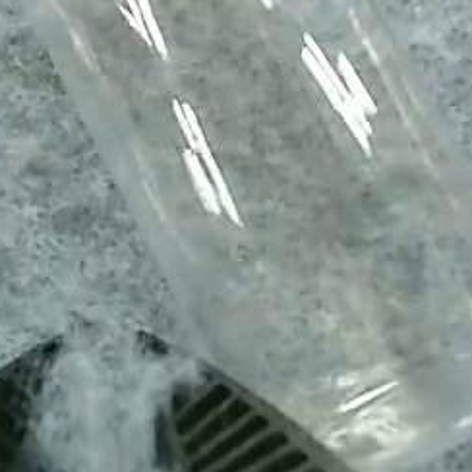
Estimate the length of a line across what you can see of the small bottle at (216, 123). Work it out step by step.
True span ≈ 5.0 cm
Opposite edges: (116, 181), (382, 27)
Apparent span = √((382 - 116)² + (181 - 27)²) = 307 px
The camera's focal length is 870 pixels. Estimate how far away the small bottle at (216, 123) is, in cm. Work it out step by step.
Depth = focal length × true span / apparent span = 870 × 5.0 / 307 = 14.2 cm
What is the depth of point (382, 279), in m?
0.137
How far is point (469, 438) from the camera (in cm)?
13.4
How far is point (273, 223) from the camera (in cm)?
13.9
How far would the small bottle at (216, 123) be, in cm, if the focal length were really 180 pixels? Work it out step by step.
Depth = focal length × true span / apparent span = 180 × 5.0 / 307 = 2.9 cm
